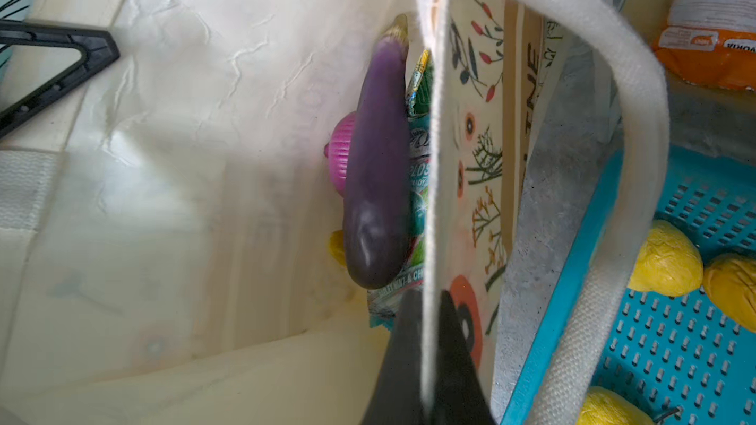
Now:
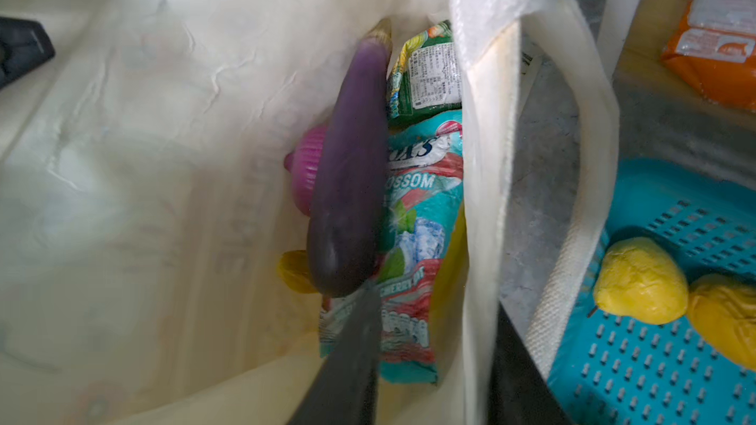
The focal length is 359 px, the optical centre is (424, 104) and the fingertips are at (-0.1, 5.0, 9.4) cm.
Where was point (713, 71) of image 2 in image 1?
[689, 59]
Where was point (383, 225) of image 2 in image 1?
[412, 209]
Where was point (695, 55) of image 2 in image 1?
[674, 48]
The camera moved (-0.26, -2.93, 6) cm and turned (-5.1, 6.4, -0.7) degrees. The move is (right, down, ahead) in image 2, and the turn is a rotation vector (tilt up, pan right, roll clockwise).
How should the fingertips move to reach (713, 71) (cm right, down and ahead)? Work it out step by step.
In image 1: (689, 59)
Lens distortion: small
Without the rotation = (689, 59) rotated by (5.1, -6.4, 0.7) degrees = (635, 33)
Parallax in x = 635 - 713 = -78 px
Pixels from centre = 635 - 424 = 211 px
Depth = (focal length * move right - pixels from centre * move ahead) / parallax = (359 * (-0.26) - 211 * 6) / (-78) = (-93.34 - 1266) / (-78) = -1359.34 / (-78) = 17.4 cm
Right of the camera = (x - centre x) * depth / focal length = (713 - 424) * 17.4 / 359 = 14.0 cm
Down from the camera = (y - centre y) * depth / focal length = (71 - 104) * 17.4 / 359 = -1.6 cm
From the fingertips = (right, down, depth) - fingertips = (14.0, -1.6, 17.4) - (-0.1, 5.0, 9.4) = (14.1, -6.6, 8.0) cm
Would the fingertips close on that exact spot? no
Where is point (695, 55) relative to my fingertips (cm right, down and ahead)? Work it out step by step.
In image 1: (674, 48)
Lens distortion: small
Without the rotation = (674, 48) rotated by (5.1, -6.4, 0.7) degrees = (623, 22)
Parallax in x = 623 - 695 = -72 px
Pixels from centre = 623 - 424 = 199 px
Depth = (focal length * move right - pixels from centre * move ahead) / parallax = (359 * (-0.26) - 199 * 6) / (-72) = (-93.34 - 1194) / (-72) = -1287.34 / (-72) = 17.9 cm
Right of the camera = (x - centre x) * depth / focal length = (695 - 424) * 17.9 / 359 = 13.5 cm
Down from the camera = (y - centre y) * depth / focal length = (55 - 104) * 17.9 / 359 = -2.4 cm
From the fingertips = (right, down, depth) - fingertips = (13.5, -2.4, 17.9) - (-0.1, 5.0, 9.4) = (13.6, -7.4, 8.5) cm
Would the fingertips close on that exact spot? no
